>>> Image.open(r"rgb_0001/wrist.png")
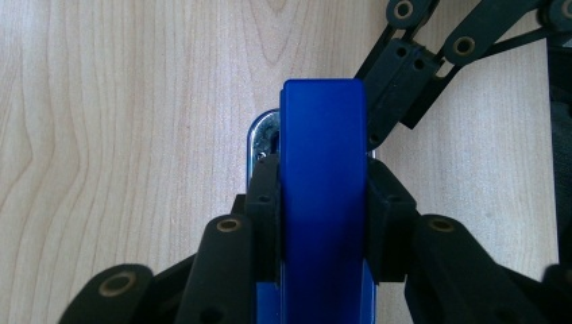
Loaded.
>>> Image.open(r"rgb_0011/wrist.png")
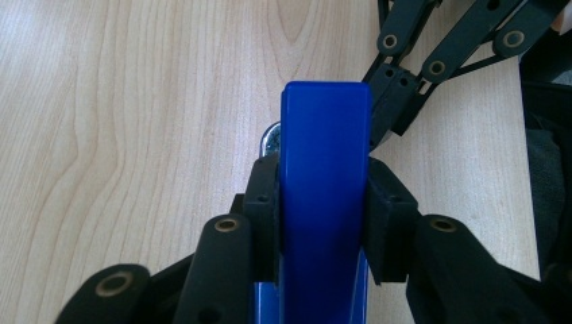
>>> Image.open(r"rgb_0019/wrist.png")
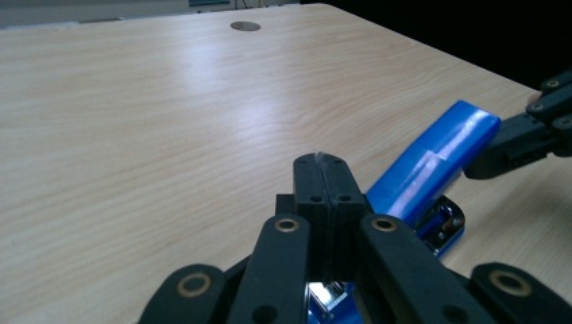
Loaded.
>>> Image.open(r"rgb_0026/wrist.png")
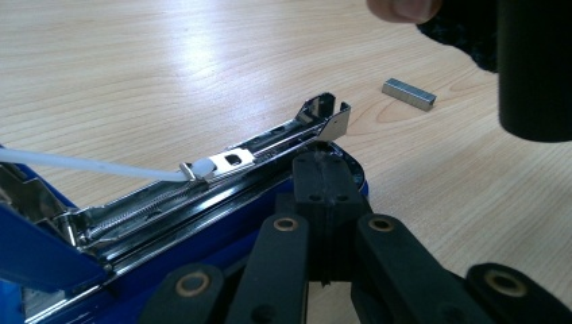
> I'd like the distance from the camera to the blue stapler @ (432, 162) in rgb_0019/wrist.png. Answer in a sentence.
Its depth is about 135 mm.
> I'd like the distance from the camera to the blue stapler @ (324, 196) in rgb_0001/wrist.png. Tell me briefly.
Approximately 73 mm.
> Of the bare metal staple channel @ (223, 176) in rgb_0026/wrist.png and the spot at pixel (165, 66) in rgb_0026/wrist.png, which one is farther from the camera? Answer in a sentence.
The spot at pixel (165, 66) in rgb_0026/wrist.png is further away.
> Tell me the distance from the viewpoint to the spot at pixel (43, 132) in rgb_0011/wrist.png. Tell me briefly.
About 171 mm from the camera.
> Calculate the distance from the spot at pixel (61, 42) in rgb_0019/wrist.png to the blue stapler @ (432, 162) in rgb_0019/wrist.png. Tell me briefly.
Around 443 mm, point to point.
